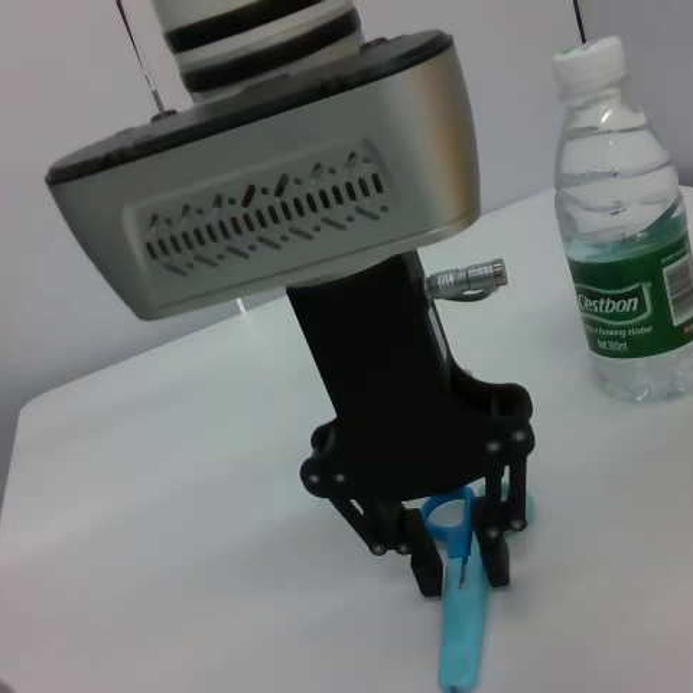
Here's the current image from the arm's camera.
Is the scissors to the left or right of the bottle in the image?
left
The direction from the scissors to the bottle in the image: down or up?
up
